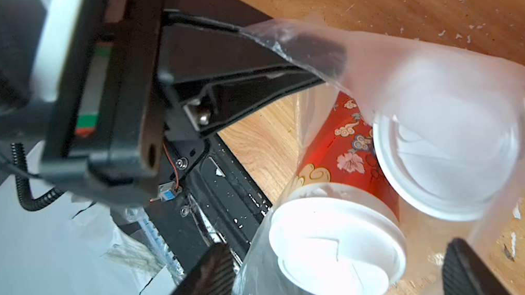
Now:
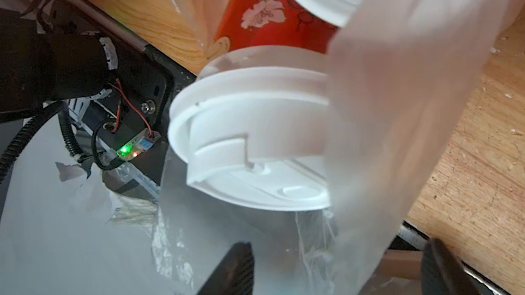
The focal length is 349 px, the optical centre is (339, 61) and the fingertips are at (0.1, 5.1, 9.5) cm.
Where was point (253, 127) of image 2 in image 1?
[349, 239]
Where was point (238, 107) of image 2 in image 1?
[343, 224]
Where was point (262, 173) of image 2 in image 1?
[330, 267]
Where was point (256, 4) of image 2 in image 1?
[346, 154]
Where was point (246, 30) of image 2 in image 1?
[341, 170]
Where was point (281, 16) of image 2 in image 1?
[361, 168]
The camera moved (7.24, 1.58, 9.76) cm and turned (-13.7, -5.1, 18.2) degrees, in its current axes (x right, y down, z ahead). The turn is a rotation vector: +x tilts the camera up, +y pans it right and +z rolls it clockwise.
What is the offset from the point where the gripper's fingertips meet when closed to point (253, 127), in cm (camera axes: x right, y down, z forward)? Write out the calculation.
Match in image 1: (349, 239)
Lens distortion: small
With the camera's turn undone = (349, 239) rotated by (13.7, 5.1, -18.2) degrees = (417, 131)
Parallax in x = 417 - 253 = 164 px
Pixels from centre = 417 - 339 = 78 px
Depth = (focal length × move right - pixels from centre × move ahead) / parallax = (349 × 7.24 - 78 × 9.76) / 164 = (2526.76 - 761.28) / 164 = 1765.48 / 164 = 10.8 cm
Right of the camera = (x - centre x) × depth / focal length = (253 - 339) × 10.8 / 349 = -2.7 cm
Down from the camera = (y - centre y) × depth / focal length = (127 - 61) × 10.8 / 349 = 2.0 cm
From the fingertips = (right, down, depth) - fingertips = (-2.7, 2.0, 10.8) - (0.1, 5.1, 9.5) = (-2.8, -3.1, 1.3) cm
Between the fingers? no
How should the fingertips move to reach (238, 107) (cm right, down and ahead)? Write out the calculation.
Match in image 1: (343, 224)
Lens distortion: small
With the camera's turn undone = (343, 224) rotated by (13.7, 5.1, -18.2) degrees = (407, 120)
Parallax in x = 407 - 238 = 169 px
Pixels from centre = 407 - 339 = 68 px
Depth = (focal length × move right - pixels from centre × move ahead) / parallax = (349 × 7.24 - 68 × 9.76) / 169 = (2526.76 - 663.68) / 169 = 1863.08 / 169 = 11.0 cm
Right of the camera = (x - centre x) × depth / focal length = (238 - 339) × 11.0 / 349 = -3.2 cm
Down from the camera = (y - centre y) × depth / focal length = (107 - 61) × 11.0 / 349 = 1.4 cm
From the fingertips = (right, down, depth) - fingertips = (-3.2, 1.4, 11.0) - (0.1, 5.1, 9.5) = (-3.3, -3.7, 1.5) cm
Between the fingers? no
